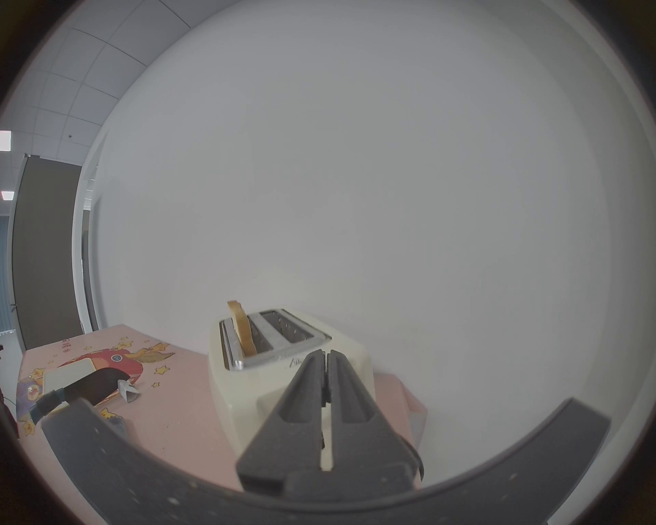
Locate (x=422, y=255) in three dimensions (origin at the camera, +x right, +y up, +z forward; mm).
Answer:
(179, 12, 307)

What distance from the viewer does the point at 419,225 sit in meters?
0.306

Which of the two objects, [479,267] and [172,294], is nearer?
[479,267]

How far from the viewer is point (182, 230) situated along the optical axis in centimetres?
40.5

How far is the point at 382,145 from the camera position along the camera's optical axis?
1.022 feet

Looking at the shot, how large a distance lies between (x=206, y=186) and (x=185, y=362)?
47.4 cm

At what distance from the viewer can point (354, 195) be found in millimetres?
324

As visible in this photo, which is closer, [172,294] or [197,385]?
[197,385]

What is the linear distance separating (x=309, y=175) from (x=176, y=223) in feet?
1.361

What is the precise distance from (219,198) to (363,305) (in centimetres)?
41.2

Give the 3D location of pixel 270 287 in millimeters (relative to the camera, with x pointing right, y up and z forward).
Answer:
(-120, -55, 357)

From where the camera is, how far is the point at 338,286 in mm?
333

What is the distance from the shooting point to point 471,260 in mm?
289

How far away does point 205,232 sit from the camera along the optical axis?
15.25 inches

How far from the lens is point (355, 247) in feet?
1.071

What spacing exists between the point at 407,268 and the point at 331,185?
21.7 cm

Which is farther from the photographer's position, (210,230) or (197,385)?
(210,230)

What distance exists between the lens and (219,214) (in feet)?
1.240

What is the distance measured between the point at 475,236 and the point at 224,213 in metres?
0.550

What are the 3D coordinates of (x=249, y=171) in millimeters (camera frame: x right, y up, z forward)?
(-179, 209, 361)

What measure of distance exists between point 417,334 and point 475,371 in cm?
18.5
